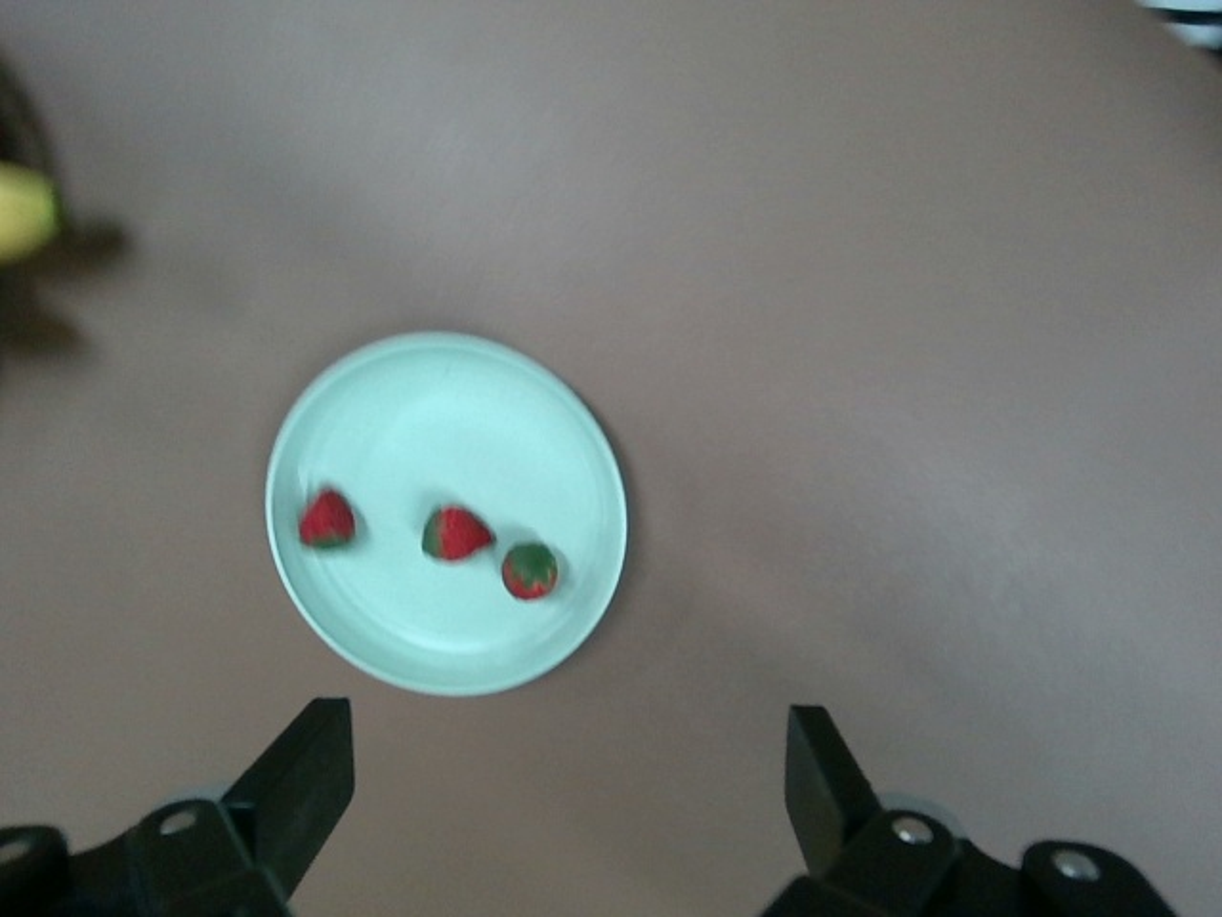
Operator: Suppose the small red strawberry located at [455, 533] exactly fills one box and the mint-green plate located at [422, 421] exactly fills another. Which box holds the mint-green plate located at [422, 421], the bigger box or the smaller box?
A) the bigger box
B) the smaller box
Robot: A
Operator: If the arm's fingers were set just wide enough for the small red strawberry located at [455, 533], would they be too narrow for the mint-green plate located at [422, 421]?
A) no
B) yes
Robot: B
